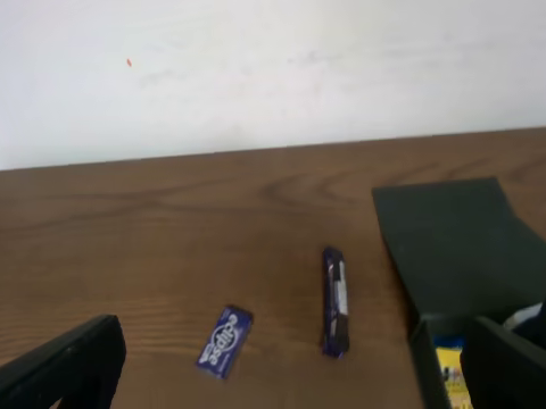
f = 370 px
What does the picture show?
A wooden surface against a white wall holds two small dark blue items and a dark open container with things inside, seen between two black gripper fingers.
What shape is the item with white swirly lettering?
It is rectangular.
Of the two, point (57, 177) and point (451, 242), which is closest to the camera? Tell me briefly.
Point (451, 242).
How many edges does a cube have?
Twelve edges
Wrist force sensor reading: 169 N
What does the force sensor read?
The wrist force sensor reads 169 N.
which one is more distant the point located at (225, 340) or point (470, 106)
Tell me briefly.
That would be point (470, 106).
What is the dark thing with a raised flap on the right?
It looks like an open box with items inside.
